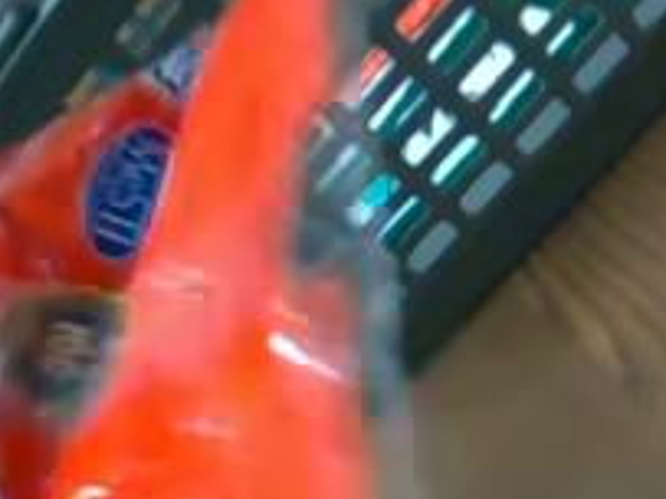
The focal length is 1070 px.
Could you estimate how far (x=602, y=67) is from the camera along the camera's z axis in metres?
0.513

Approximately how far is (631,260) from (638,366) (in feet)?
0.184

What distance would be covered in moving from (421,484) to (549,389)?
0.247ft

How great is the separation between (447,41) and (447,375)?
0.168m

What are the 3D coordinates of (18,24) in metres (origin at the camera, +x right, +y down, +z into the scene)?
(-0.115, -0.082, 0.387)

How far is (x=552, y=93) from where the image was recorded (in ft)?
1.665

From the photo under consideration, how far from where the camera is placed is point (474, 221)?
0.525 metres

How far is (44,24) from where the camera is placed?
1.275 ft

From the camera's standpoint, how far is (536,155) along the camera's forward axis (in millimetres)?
520

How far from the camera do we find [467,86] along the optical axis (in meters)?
0.485

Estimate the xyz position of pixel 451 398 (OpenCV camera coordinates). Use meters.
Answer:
(0.056, 0.074, 0.535)

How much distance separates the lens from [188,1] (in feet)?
1.356

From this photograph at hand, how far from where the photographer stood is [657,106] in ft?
1.773

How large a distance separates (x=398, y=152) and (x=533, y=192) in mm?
80

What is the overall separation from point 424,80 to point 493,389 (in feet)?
0.488

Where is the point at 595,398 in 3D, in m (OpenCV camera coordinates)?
(0.110, 0.065, 0.476)

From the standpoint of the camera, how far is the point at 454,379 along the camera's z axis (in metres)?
0.541

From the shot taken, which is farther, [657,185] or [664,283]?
[657,185]

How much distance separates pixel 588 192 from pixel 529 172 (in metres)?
0.041
